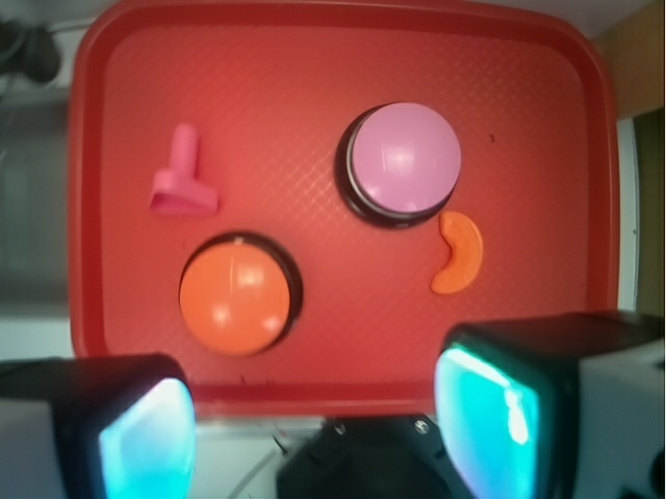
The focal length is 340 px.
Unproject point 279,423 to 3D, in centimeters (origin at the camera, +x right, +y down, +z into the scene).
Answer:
(-2.8, 13.0, 25.9)

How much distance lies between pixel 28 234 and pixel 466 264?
332 mm

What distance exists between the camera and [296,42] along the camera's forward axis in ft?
0.800

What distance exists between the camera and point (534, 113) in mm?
254

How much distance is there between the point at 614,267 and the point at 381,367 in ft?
0.654

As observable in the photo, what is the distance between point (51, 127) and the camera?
0.805 feet

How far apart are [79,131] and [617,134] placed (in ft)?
1.323

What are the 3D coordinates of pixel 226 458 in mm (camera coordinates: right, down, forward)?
(-70, 160, 260)

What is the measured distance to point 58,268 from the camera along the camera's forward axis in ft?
0.820

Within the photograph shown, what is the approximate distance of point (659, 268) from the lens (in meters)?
0.259

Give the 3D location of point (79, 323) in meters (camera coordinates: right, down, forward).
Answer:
(-0.168, 0.049, 0.235)

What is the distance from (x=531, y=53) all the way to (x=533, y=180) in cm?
10.1

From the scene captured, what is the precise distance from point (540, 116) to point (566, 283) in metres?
0.132

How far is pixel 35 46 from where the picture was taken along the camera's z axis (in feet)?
0.720

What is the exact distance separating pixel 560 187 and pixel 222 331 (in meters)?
0.273

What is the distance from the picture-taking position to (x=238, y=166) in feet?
0.805

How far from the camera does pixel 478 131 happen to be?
0.252 meters

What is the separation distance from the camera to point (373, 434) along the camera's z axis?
24.3 centimetres
